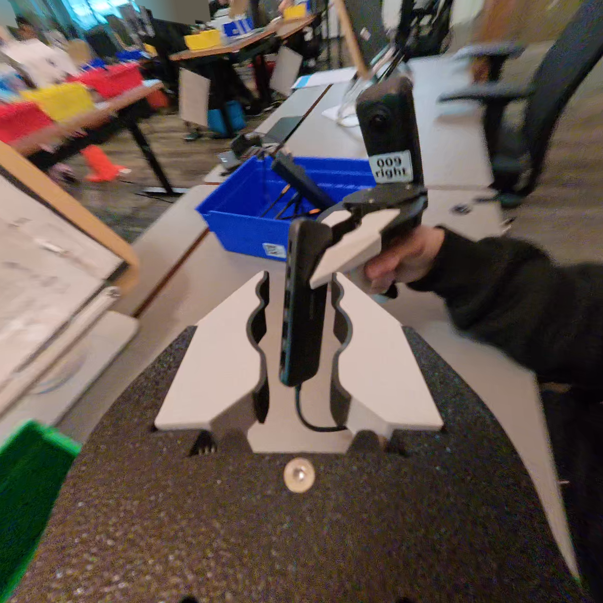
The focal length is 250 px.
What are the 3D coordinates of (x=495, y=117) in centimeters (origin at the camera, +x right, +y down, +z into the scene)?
(59.8, -56.9, 78.1)

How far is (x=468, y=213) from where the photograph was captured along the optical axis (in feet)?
1.615

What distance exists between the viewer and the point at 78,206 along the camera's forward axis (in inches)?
13.30

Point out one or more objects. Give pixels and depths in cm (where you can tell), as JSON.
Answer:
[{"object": "blue bin", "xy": [241, 228], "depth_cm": 44.3}, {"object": "thin black cable", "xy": [298, 402]}, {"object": "black USB hub", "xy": [301, 326], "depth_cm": 17.9}]

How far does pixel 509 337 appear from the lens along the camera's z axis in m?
0.290

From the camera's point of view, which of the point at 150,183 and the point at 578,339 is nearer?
the point at 578,339

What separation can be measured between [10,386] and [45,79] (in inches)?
92.49

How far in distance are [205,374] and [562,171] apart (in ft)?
8.655

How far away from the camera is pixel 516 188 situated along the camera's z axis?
966mm

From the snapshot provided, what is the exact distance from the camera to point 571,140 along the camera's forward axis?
6.428 ft

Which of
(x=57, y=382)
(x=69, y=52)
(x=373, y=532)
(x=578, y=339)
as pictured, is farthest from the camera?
(x=69, y=52)

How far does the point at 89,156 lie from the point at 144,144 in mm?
1231

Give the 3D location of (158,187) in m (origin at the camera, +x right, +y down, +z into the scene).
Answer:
(-1.426, -1.138, 2.522)

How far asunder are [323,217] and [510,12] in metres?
4.038

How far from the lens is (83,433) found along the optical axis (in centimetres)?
33.0

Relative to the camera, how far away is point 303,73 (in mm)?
3886

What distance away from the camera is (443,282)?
0.925 feet

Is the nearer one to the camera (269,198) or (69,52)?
(269,198)
